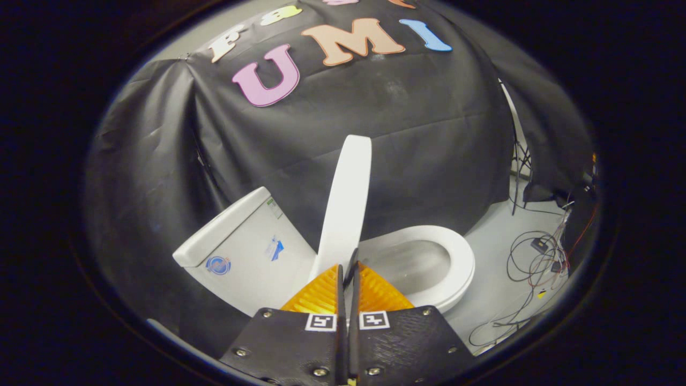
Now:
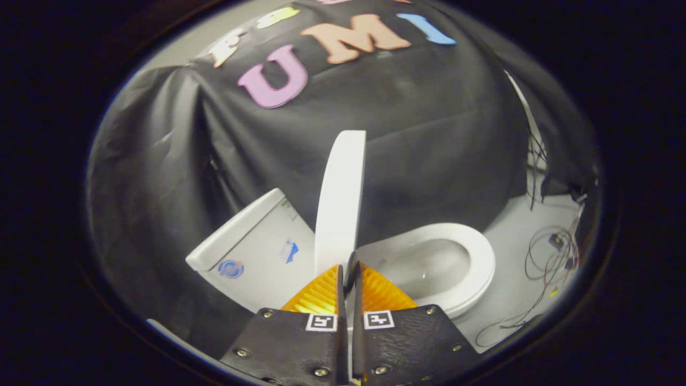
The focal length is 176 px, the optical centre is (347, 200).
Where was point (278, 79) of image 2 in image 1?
[271, 78]
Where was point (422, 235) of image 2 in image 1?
[405, 236]
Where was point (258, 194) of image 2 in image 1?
[243, 192]
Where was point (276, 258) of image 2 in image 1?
[262, 255]
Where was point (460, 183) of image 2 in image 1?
[443, 187]
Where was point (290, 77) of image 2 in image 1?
[283, 77]
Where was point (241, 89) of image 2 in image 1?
[234, 86]
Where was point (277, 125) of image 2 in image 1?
[266, 124]
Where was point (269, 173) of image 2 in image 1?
[256, 171]
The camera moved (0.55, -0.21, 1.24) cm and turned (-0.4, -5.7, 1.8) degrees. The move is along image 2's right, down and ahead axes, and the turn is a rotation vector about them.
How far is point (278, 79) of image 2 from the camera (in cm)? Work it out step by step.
Same point in image 1: (271, 78)
Lens distortion: too large to triangulate
Depth by eye ≈ 54.0 cm
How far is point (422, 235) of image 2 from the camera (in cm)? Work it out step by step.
Same point in image 1: (405, 236)
Lens distortion: too large to triangulate
Depth by eye ≈ 42.5 cm
